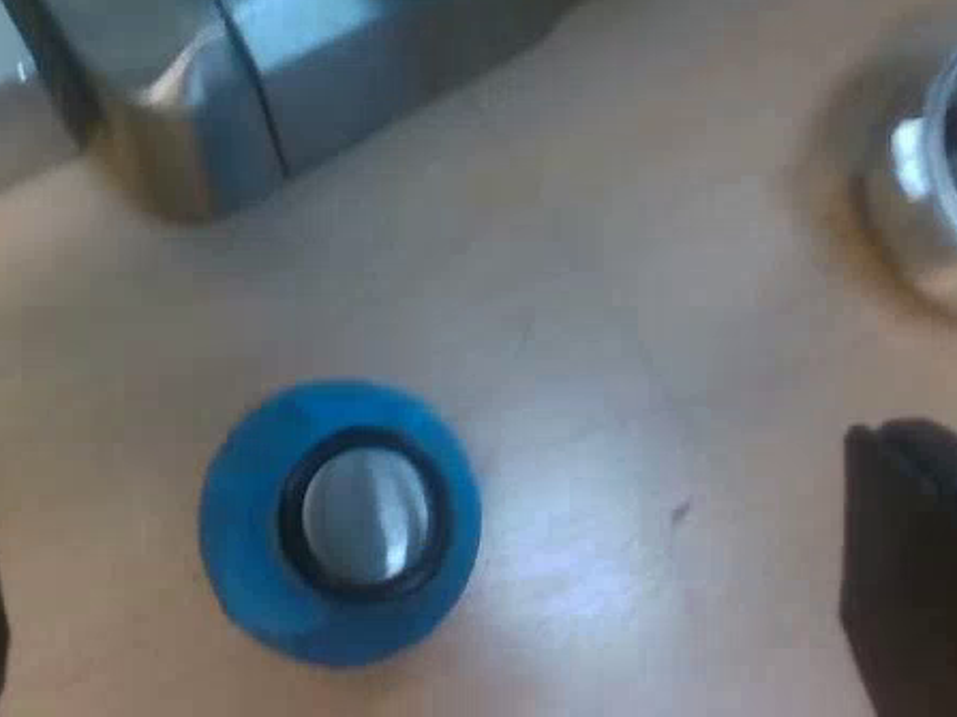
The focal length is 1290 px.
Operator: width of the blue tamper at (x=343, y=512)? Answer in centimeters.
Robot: 5 centimeters
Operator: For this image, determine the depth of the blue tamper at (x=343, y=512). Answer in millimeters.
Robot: 175 millimeters
